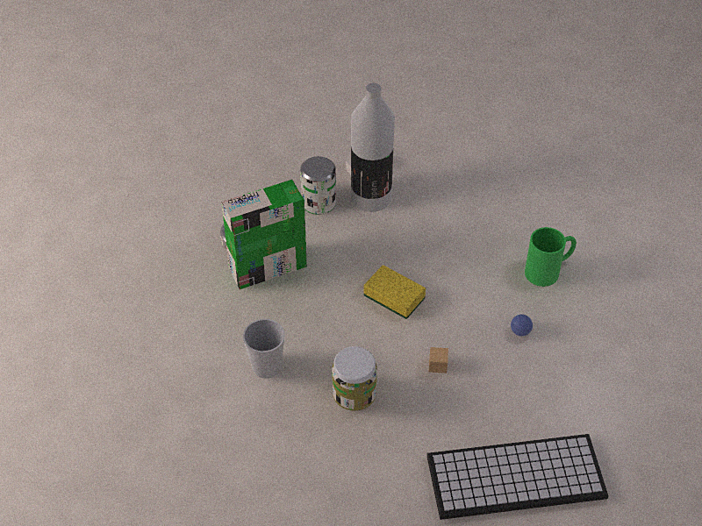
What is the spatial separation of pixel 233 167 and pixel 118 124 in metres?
0.307

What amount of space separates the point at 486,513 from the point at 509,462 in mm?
108

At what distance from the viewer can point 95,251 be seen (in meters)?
2.482

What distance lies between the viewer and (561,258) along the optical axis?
2.376m

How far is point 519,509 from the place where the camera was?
209.0 cm

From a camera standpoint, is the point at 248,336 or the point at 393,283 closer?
the point at 248,336

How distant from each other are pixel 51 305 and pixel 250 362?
441 mm

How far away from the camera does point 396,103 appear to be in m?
2.780

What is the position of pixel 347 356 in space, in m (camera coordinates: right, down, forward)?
(-0.006, 0.171, 2.182)

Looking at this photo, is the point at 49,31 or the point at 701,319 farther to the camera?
the point at 49,31

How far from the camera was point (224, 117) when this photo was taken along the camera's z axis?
2749mm

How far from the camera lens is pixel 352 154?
2466 millimetres

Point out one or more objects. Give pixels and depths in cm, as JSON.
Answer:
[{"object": "can", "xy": [318, 185], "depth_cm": 247.6}, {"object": "bottle", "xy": [372, 152], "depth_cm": 242.0}]

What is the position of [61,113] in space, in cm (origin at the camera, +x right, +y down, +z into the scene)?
(-66.8, -34.6, 275.5)

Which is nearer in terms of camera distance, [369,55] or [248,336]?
[248,336]

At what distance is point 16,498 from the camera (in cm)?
210.5

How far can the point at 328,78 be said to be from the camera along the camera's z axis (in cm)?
283.8

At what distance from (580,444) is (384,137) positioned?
2.356ft
